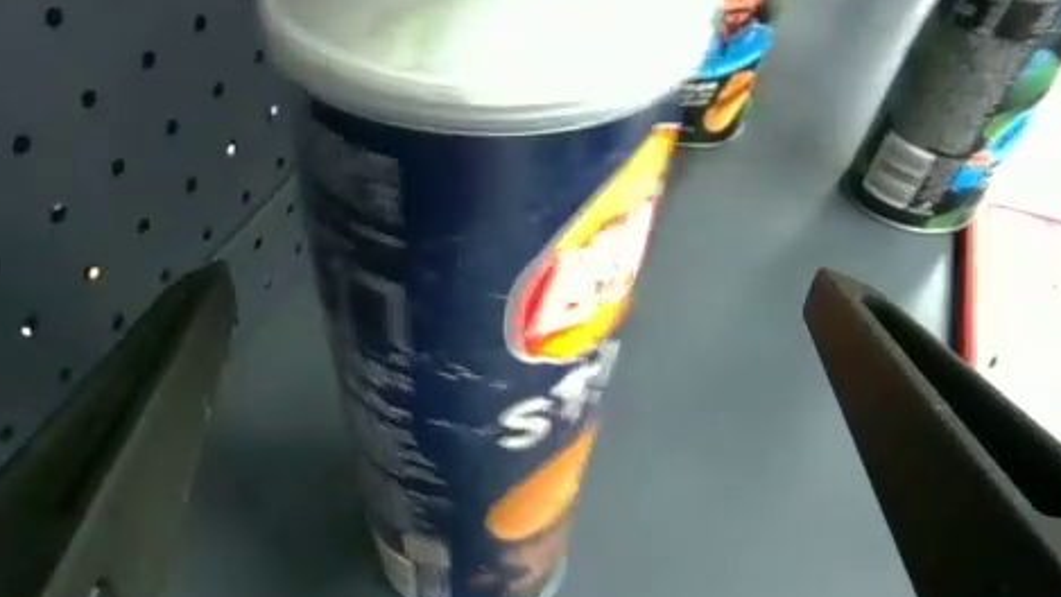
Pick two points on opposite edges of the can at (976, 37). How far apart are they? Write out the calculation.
True size ≈ 6.0 cm
Edge pixels: (932, 11), (1053, 83)
Size in the image = sqrt((1053 - 932)^2 + (83 - 11)^2) = 141 px
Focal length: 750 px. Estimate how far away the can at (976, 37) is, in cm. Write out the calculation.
Distance from the camera = focal length * true size / size in the image = 750 * 6.0 / 141 = 31.9 cm
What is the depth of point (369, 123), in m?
0.111
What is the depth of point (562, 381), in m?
0.159
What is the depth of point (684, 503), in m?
0.288
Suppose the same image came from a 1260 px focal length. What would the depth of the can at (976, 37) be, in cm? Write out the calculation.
Distance from the camera = focal length * true size / size in the image = 1260 * 6.0 / 141 = 53.6 cm
